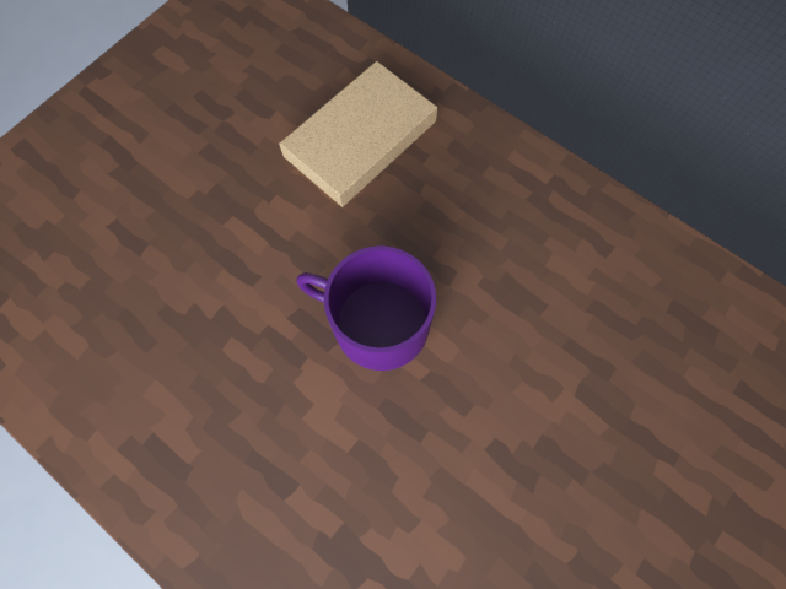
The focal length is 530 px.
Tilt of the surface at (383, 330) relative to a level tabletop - 0°
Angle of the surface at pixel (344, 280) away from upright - 0°
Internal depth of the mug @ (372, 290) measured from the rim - 3.2 inches
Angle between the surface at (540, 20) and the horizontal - 90°
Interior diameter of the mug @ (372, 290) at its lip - 3.5 inches
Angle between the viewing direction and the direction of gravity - 19°
